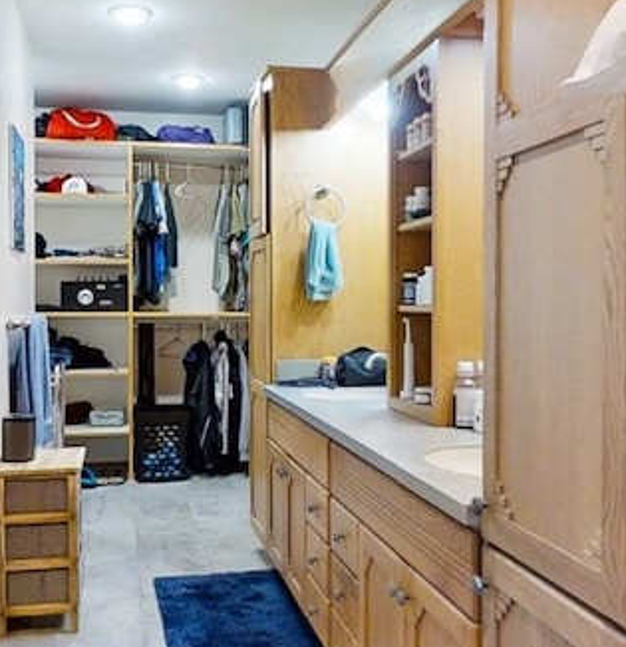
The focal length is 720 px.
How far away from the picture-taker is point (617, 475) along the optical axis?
1.07 m

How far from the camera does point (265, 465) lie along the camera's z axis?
350cm

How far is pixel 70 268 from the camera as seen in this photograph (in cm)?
513

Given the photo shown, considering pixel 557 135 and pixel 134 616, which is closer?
pixel 557 135

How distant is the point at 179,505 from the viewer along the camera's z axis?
4.42 meters

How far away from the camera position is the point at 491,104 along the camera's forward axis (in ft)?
4.59

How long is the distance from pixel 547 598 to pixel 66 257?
168 inches

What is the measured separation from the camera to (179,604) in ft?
9.73

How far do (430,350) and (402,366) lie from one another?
158 millimetres

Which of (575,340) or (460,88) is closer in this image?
(575,340)

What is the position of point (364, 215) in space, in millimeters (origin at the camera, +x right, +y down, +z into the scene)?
(236, -541, 3661)

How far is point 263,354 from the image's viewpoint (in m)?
3.70

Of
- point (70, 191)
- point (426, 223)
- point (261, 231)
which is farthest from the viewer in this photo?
point (70, 191)

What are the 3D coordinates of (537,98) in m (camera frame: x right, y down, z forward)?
(0.36, -0.37, 1.26)

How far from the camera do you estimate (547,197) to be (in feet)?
4.09

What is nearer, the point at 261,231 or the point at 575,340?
the point at 575,340

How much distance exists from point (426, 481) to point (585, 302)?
0.63 metres

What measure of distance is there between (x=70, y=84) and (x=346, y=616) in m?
3.83

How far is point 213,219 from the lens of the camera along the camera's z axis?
551cm

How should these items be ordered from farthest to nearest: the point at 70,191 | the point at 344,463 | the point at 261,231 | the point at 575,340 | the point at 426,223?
the point at 70,191 > the point at 261,231 > the point at 426,223 > the point at 344,463 > the point at 575,340

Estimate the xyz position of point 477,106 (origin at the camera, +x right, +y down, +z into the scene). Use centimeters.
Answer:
(52, -72, 247)

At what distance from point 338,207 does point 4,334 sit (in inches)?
67.5

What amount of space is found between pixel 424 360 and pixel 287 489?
79 cm
